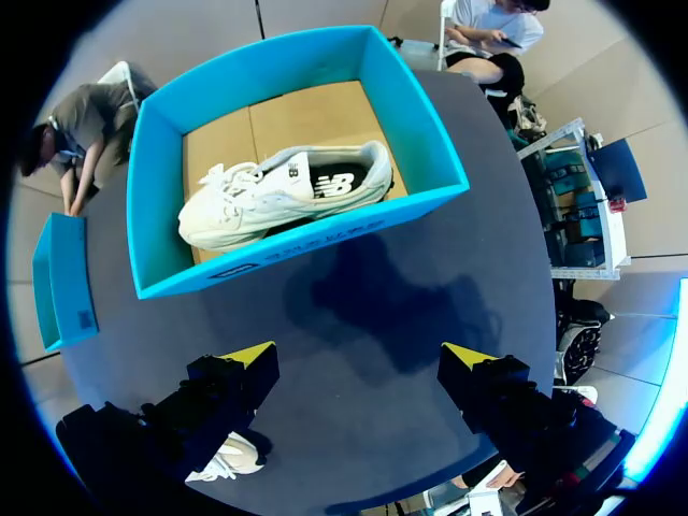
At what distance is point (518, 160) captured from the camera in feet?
1.254

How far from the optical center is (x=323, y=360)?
317 millimetres

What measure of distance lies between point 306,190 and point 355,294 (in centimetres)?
17.0

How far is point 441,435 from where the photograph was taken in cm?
34.2

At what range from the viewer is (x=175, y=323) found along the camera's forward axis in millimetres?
283

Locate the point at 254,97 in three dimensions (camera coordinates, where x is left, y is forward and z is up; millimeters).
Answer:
(182, 282, 290)

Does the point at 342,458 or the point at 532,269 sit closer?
the point at 342,458

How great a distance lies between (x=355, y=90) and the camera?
0.325 meters

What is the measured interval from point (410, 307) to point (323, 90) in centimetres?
40.6

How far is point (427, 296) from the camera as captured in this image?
0.340 metres

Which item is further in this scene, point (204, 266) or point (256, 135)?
point (256, 135)

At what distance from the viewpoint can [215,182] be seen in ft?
0.677

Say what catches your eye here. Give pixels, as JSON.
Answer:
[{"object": "box", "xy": [313, 242]}]

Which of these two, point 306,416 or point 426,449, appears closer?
point 306,416

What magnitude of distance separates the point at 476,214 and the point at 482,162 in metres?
0.116

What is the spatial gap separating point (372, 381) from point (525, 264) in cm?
37.1

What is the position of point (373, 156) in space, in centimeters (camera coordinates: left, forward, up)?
(-1.5, 22.0, 11.4)

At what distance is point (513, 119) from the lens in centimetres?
106.8
